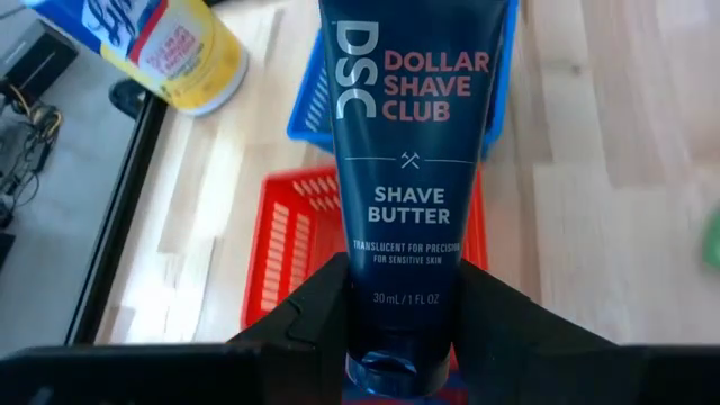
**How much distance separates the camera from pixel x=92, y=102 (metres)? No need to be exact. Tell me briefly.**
Somewhere near 2.3 metres.

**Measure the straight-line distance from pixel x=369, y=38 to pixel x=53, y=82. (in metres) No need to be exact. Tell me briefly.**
It comes to 3.6 metres.

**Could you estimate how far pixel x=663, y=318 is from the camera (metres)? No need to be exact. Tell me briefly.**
About 0.2 metres.

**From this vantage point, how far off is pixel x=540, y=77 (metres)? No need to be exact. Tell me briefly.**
Approximately 0.3 metres.

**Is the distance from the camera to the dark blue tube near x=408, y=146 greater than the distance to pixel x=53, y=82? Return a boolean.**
False

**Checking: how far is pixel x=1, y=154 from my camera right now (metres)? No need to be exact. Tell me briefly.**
Approximately 2.5 metres.

